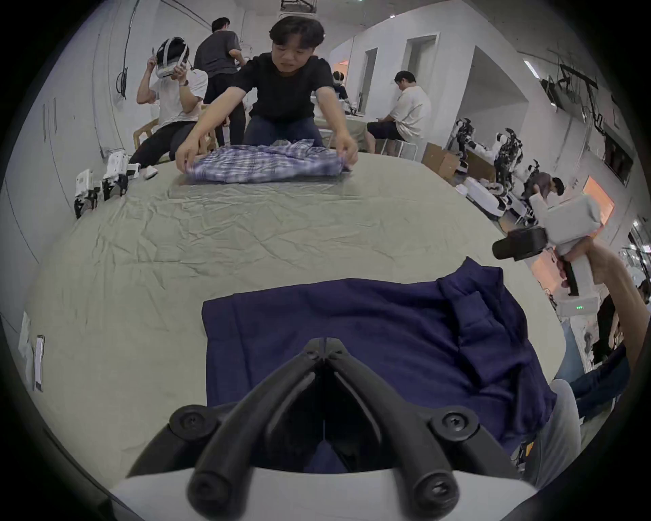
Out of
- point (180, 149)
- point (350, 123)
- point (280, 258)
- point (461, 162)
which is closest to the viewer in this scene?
point (280, 258)

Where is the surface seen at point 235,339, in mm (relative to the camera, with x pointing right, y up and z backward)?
(-120, -104, -226)

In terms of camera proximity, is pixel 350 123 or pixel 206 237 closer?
pixel 206 237

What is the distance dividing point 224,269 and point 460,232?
2.064 ft

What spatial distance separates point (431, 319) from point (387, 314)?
3.22 inches

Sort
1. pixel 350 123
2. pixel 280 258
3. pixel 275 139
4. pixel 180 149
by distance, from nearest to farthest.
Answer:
pixel 280 258
pixel 180 149
pixel 275 139
pixel 350 123

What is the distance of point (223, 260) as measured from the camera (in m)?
0.32

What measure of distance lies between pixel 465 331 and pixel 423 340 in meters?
0.07

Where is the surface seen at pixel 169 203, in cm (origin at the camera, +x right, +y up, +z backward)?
(-45.0, 16.6, -42.3)

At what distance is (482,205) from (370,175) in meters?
2.09

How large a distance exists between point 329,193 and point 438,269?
0.35m

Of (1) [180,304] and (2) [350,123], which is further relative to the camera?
(2) [350,123]

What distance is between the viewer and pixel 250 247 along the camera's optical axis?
35.0 cm

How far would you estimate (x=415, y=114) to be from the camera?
135.9 centimetres

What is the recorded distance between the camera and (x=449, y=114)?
1782 millimetres

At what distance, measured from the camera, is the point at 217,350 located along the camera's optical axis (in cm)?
21.3

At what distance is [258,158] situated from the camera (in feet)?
1.80

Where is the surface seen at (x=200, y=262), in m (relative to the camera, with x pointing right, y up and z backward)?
(-0.230, -0.002, -0.309)

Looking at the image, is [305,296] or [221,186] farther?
[221,186]

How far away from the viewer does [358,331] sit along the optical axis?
256 millimetres

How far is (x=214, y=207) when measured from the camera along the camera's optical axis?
0.42 m

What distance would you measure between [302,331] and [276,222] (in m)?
0.25

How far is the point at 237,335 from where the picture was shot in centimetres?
22.9
